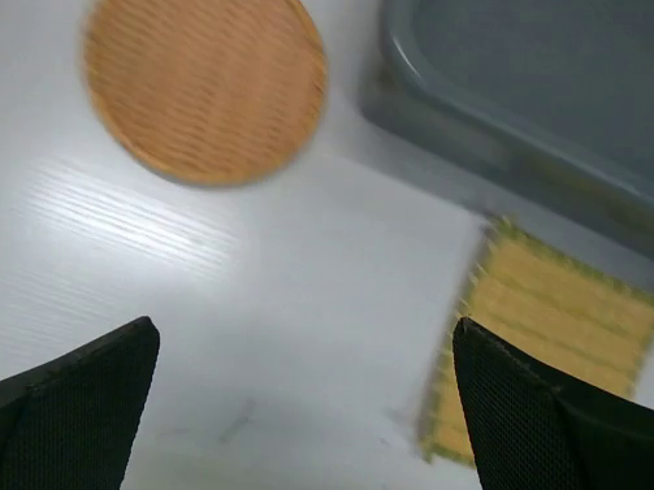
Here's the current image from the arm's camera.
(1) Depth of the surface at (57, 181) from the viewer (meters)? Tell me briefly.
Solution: In camera coordinates, the surface at (57, 181) has a depth of 0.359 m.
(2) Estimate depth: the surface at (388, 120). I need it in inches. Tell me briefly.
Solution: The surface at (388, 120) has a depth from the camera of 16.0 in.
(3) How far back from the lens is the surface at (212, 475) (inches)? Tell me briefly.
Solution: In camera coordinates, the surface at (212, 475) has a depth of 15.0 in.
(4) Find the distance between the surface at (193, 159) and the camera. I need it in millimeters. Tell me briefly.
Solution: The depth of the surface at (193, 159) is 372 mm.
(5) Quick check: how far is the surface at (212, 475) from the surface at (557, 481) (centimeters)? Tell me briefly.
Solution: The straight-line distance between the surface at (212, 475) and the surface at (557, 481) is 35.2 cm.
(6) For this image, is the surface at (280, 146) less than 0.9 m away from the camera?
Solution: Yep.
